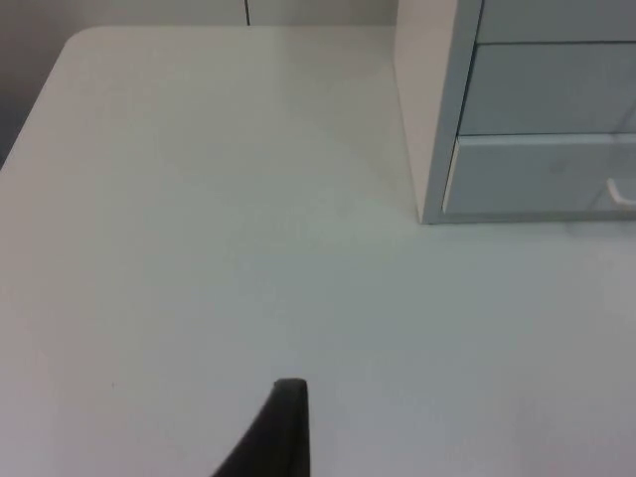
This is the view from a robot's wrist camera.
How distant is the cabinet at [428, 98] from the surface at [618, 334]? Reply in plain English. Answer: Close to 23cm.
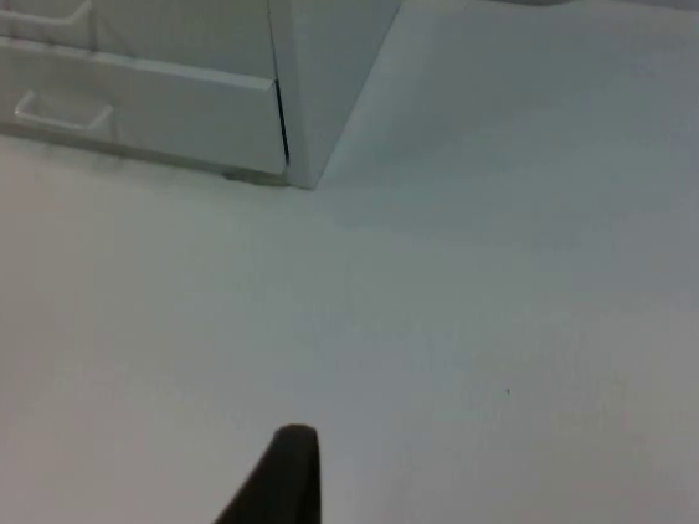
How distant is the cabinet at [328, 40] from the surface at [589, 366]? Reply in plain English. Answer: Close to 28cm.
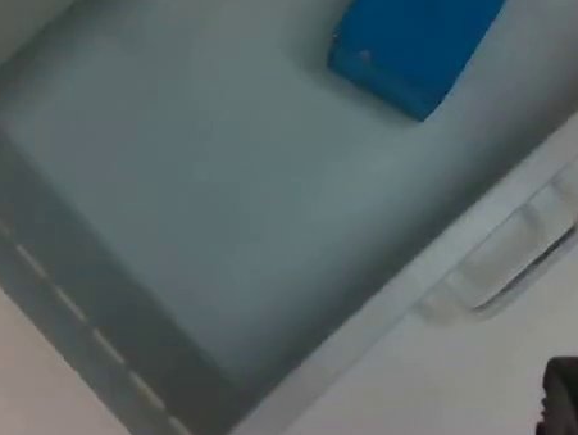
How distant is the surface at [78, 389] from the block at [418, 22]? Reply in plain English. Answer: Close to 21cm.
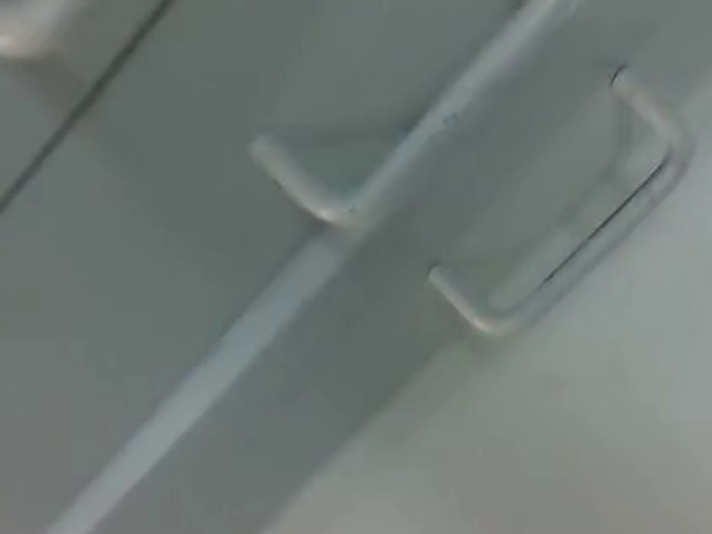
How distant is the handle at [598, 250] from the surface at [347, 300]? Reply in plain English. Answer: Close to 9cm.
